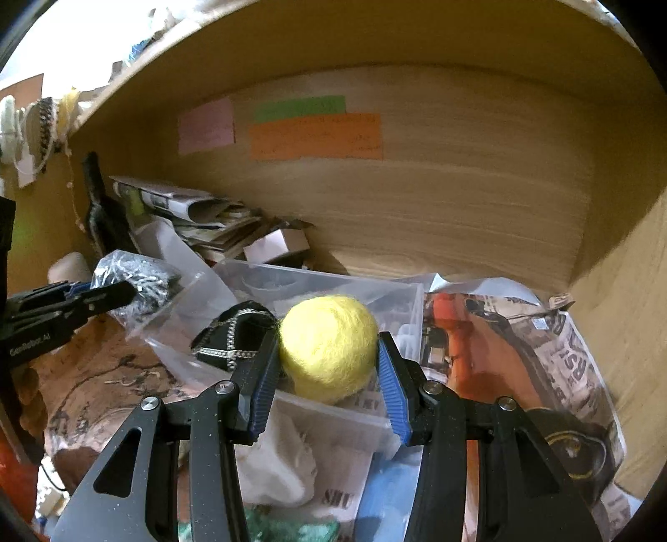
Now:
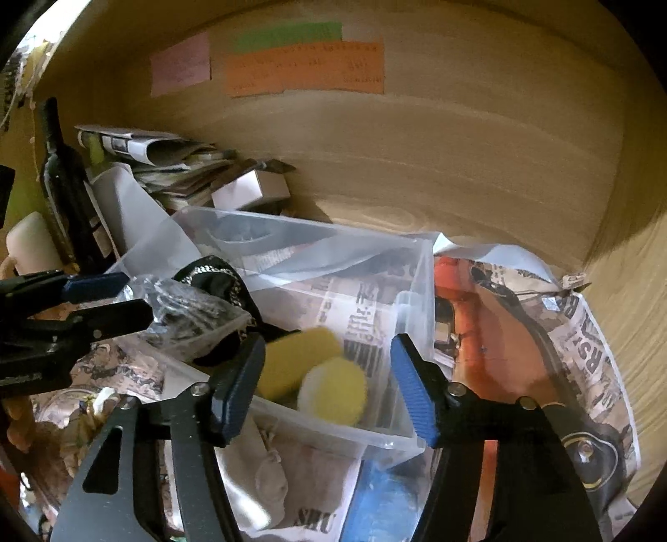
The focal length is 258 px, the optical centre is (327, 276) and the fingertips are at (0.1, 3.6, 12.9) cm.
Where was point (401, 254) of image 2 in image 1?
[406, 293]
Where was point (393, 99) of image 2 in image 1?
[391, 163]
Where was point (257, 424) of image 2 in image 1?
[294, 424]
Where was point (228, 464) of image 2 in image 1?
[277, 446]
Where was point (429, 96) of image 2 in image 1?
[420, 158]
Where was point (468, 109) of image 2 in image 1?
[453, 166]
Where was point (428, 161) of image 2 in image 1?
[422, 215]
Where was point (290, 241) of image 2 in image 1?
[312, 287]
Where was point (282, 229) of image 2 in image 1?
[305, 278]
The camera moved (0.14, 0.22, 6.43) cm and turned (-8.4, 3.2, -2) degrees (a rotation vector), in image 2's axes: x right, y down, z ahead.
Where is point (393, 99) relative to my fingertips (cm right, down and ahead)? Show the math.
Match in image 1: (391, 163)
Lens distortion: too large to triangulate
Estimated depth: about 22.0 cm
Right of the camera: about 7.1 cm
Down from the camera: about -18.9 cm
Offset = (right, down, depth) - fingertips = (7.1, -18.9, 22.0) - (0.1, 3.6, 12.9) = (7.0, -22.5, 9.1) cm
If I closed now, would that point be between the fingertips? no
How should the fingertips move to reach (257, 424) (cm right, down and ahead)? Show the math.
Match in image 1: (294, 424)
Lens distortion: large, but it mostly cancels out here
Without the rotation = (294, 424) rotated by (8.4, -3.2, 2) degrees = (278, 377)
Shift in y = 377 - 424 = -47 px
Pixels from centre = 377 - 276 = 101 px
Depth = (focal length * move down - pixels from centre * move ahead) / shift = (258 * 0.22 - 101 * 6.43) / (-47) = (56.76 - 649.43) / (-47) = -592.67 / (-47) = 12.6 cm
Right of the camera: about -4.0 cm
Down from the camera: about 8.5 cm
Offset = (right, down, depth) - fingertips = (-4.0, 8.5, 12.6) - (0.1, 3.6, 12.9) = (-4.1, 4.9, -0.3) cm
If I closed now, would that point be between the fingertips? no
